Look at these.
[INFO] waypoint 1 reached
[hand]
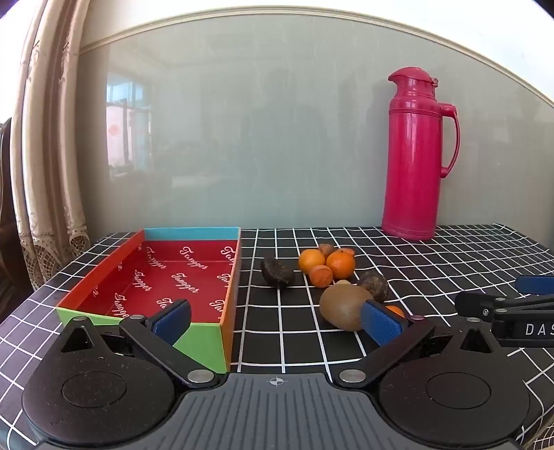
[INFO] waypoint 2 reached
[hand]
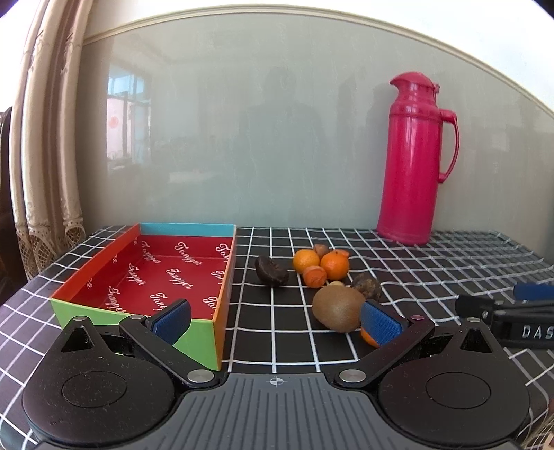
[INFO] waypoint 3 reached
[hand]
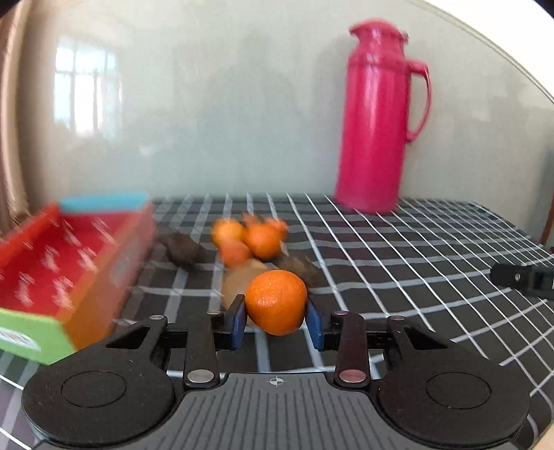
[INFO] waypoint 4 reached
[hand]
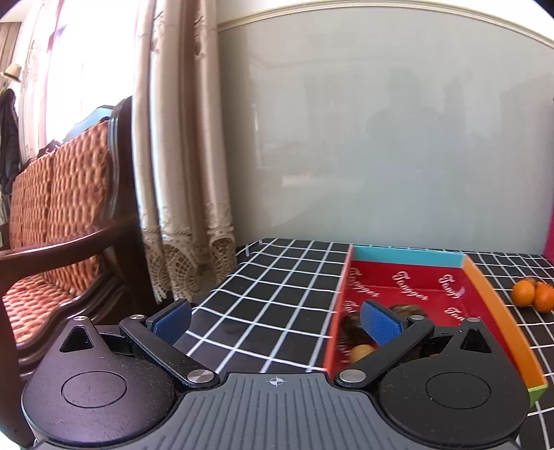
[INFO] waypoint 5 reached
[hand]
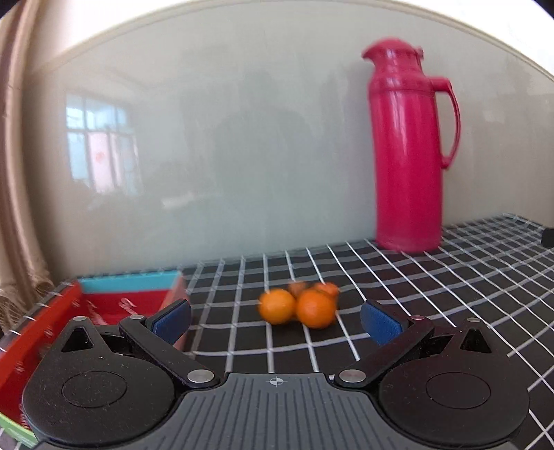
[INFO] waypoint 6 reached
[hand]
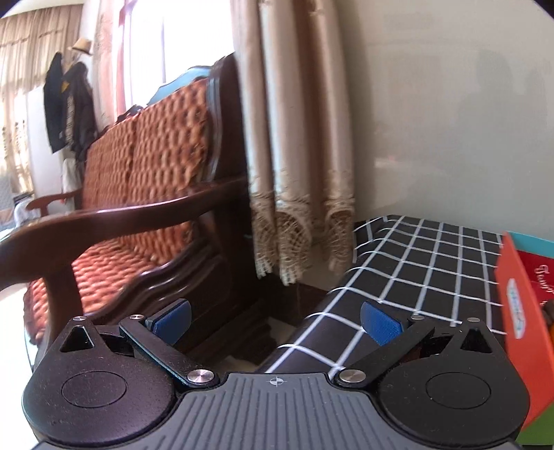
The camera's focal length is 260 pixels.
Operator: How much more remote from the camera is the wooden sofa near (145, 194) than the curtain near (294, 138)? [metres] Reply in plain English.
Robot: Measured from the camera, the wooden sofa near (145, 194) sits behind the curtain near (294, 138) by 0.297 m.
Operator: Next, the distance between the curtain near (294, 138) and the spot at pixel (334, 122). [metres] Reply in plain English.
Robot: The actual distance between the curtain near (294, 138) and the spot at pixel (334, 122) is close to 0.086 m.
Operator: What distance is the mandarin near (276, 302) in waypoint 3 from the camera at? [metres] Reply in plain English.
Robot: The z-distance from the camera to the mandarin near (276, 302) in waypoint 3 is 0.121 m.
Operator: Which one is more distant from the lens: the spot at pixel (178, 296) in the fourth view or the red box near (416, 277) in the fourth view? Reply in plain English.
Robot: Between the spot at pixel (178, 296) in the fourth view and the red box near (416, 277) in the fourth view, the object deeper in the scene is the spot at pixel (178, 296) in the fourth view.
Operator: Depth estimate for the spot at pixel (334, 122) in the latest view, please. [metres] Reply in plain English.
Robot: Along the camera's viewing axis, the spot at pixel (334, 122) in the latest view is 0.442 m out.
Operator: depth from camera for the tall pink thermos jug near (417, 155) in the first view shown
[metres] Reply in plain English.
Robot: The camera sees the tall pink thermos jug near (417, 155) in the first view shown at a depth of 0.461 m.
